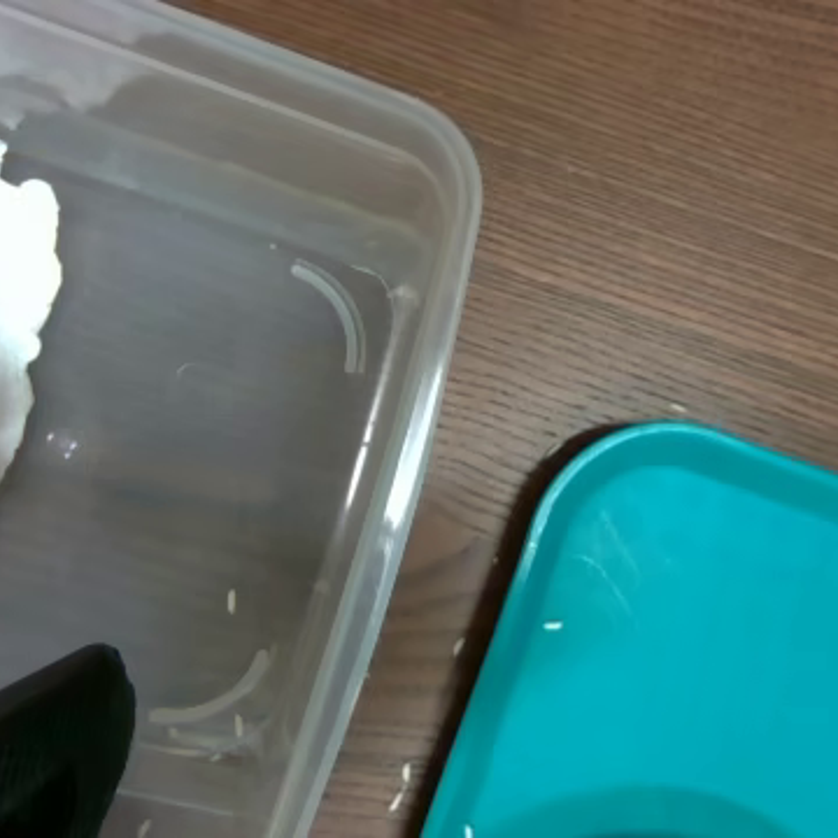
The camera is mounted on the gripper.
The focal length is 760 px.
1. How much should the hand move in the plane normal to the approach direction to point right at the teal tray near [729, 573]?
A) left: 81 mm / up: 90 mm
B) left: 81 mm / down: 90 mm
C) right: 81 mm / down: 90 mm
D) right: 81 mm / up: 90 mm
C
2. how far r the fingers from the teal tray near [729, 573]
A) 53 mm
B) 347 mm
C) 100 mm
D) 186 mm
D
